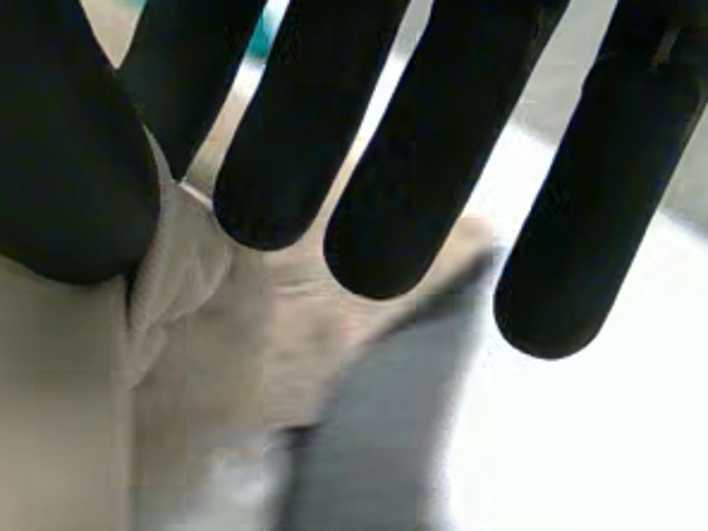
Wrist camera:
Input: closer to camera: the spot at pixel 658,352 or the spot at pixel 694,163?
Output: The spot at pixel 658,352 is the nearer one.
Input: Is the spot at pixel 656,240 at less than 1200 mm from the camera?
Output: yep
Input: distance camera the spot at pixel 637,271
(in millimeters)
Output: It's roughly 501 mm from the lens.
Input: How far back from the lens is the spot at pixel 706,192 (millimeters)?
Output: I'd estimate 580 mm.
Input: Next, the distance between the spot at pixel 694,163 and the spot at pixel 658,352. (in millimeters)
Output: Looks like 192 mm.
